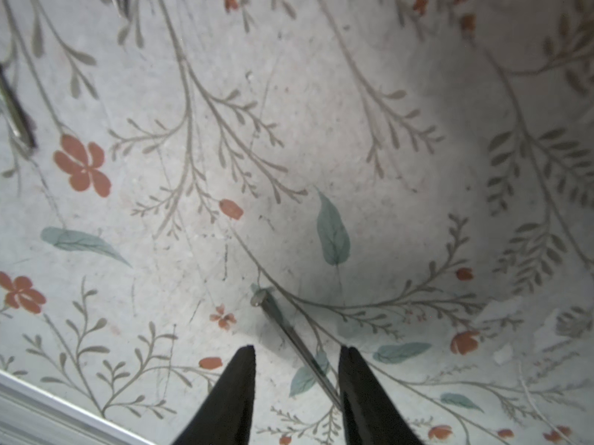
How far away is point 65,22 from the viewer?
0.219 feet

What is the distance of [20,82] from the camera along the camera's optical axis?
0.239ft

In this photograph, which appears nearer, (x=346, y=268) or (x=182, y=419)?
(x=346, y=268)

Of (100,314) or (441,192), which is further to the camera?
(100,314)

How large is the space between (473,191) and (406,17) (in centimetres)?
5.2

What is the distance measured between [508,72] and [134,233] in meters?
0.126

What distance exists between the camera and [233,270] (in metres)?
0.095

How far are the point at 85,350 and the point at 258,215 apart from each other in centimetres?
10.2

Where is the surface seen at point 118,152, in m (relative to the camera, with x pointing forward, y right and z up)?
(0.080, -0.057, 0.021)

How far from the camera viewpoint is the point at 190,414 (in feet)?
0.424

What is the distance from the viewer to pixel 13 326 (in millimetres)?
110

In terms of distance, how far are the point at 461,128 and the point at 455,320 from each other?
2.78 inches

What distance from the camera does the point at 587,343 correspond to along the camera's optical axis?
0.103 metres

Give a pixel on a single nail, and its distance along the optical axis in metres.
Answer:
[290, 330], 0.106 metres

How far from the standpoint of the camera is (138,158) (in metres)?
0.080

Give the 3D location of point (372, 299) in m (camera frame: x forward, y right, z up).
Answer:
(0.099, 0.030, -0.028)

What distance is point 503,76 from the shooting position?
68 millimetres
